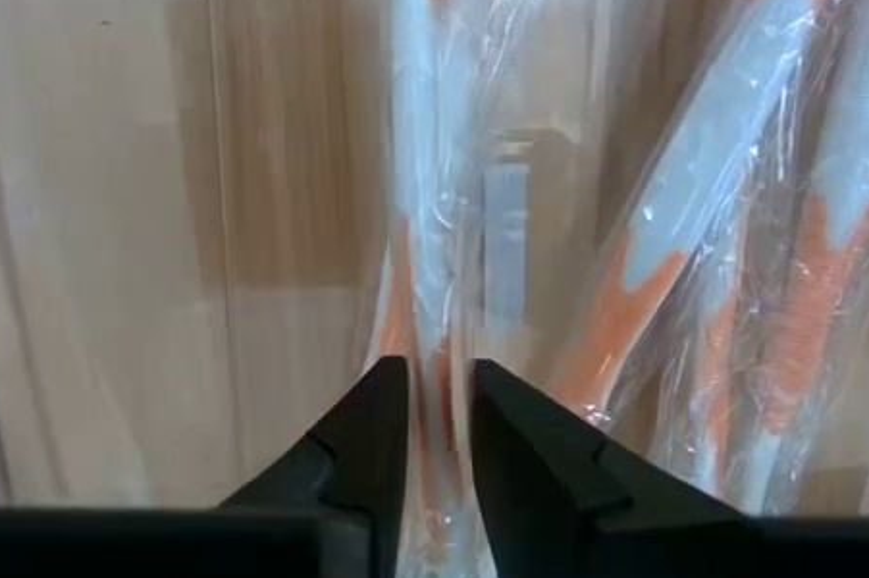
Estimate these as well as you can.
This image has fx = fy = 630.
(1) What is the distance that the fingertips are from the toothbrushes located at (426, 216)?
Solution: 3.8 cm
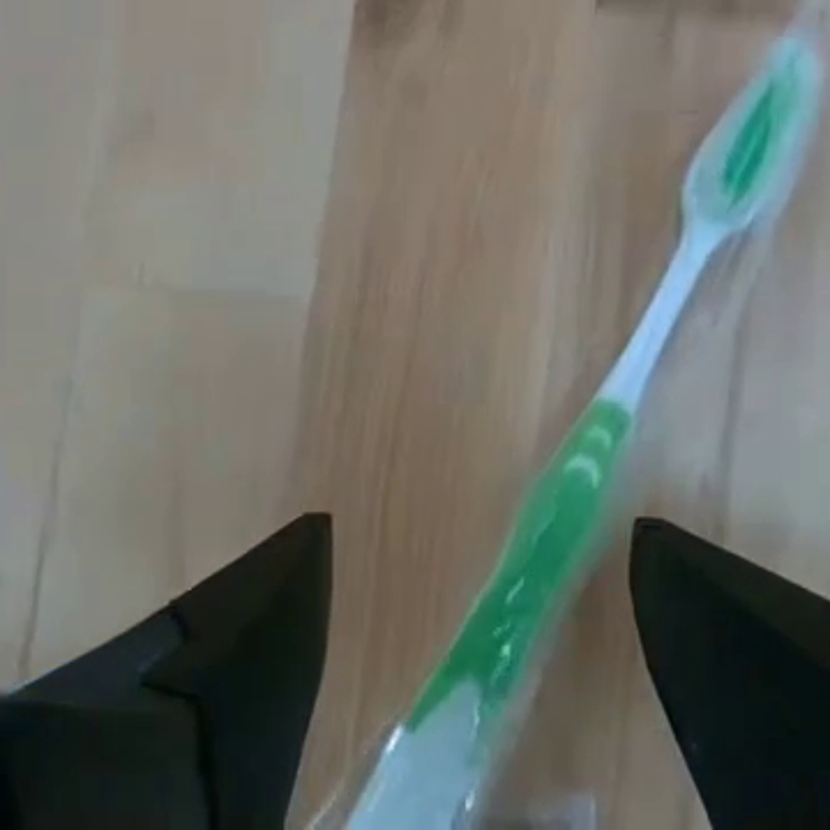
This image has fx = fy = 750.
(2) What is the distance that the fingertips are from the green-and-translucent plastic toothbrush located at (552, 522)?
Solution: 2.5 cm
